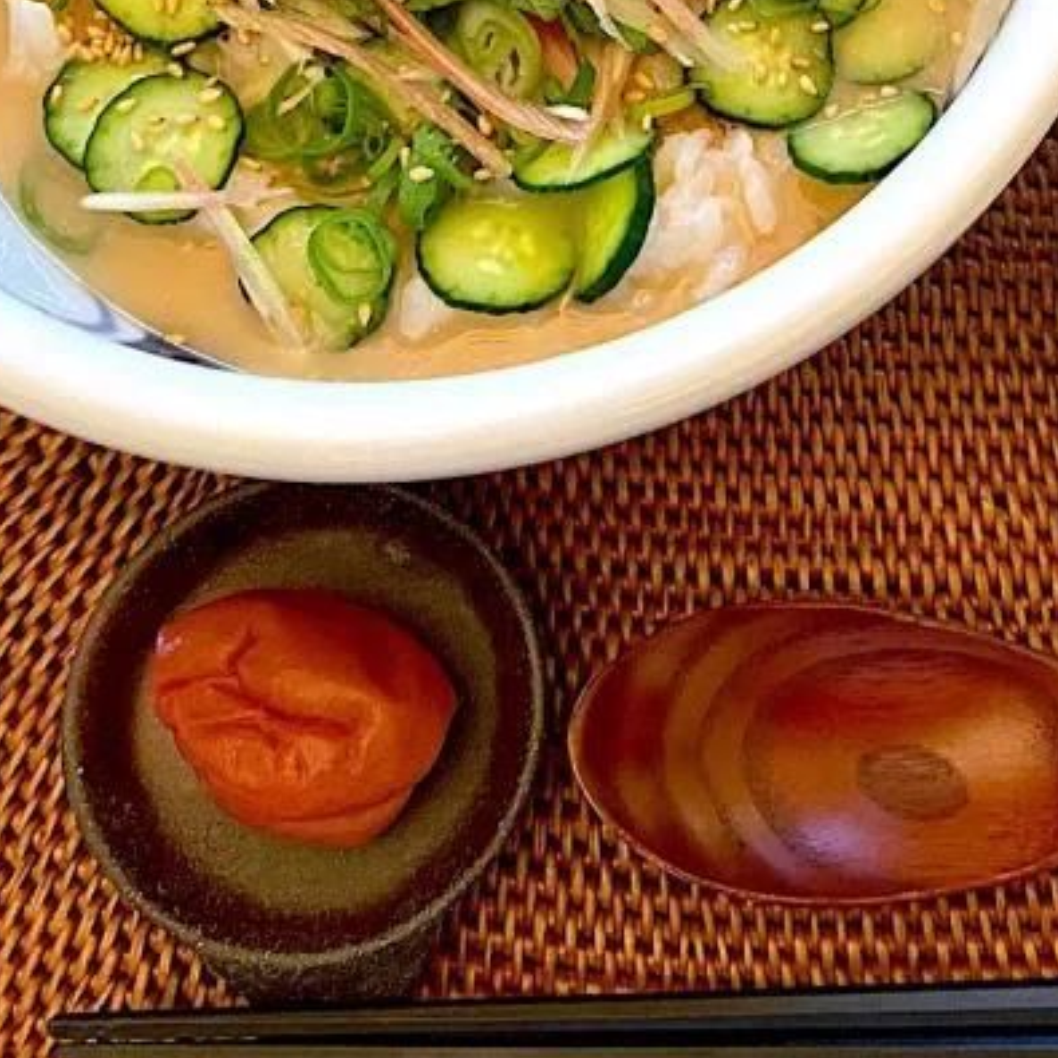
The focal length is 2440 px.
1. Taking depth into account, what's the distance between the spot at pixel (713, 762) and the cucumber slice at (164, 140)?
[A] 0.06 m
[B] 0.10 m
[B]
2. Give the depth of the cucumber slice at (164, 140) relative to the camera.
[A] 0.22 m
[B] 0.60 m
[C] 0.42 m
[D] 0.30 m
[D]
3. How far away from the viewer does the spot at pixel (1019, 871) sit?
[A] 0.29 m
[B] 0.16 m
[A]
4. Guess how far the spot at pixel (507, 287) is from the lens.
[A] 0.10 m
[B] 0.20 m
[C] 0.30 m
[D] 0.14 m
[C]
5. Measure the straight-line distance from the spot at pixel (507, 287) to the spot at pixel (906, 373).
[A] 0.05 m
[B] 0.03 m
[A]
6. For this image, determine the depth of the spot at pixel (906, 373).
[A] 0.21 m
[B] 0.32 m
[B]
